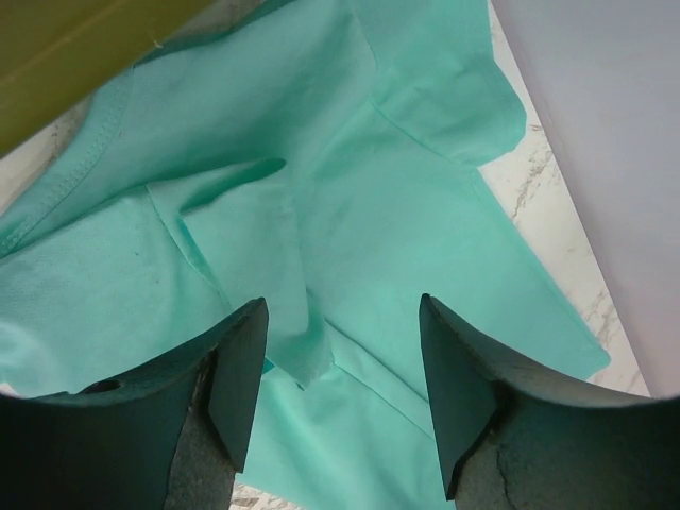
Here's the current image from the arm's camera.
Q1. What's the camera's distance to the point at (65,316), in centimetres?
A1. Approx. 22.9 centimetres

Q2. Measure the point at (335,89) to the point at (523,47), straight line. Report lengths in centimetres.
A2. Approx. 16.8 centimetres

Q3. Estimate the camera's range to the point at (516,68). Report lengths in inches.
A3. Approx. 13.4 inches

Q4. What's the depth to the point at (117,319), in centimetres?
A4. Approx. 24.2 centimetres

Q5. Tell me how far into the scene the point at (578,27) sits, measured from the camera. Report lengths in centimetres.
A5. Approx. 28.2 centimetres

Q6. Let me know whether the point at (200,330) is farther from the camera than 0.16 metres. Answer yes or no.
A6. Yes

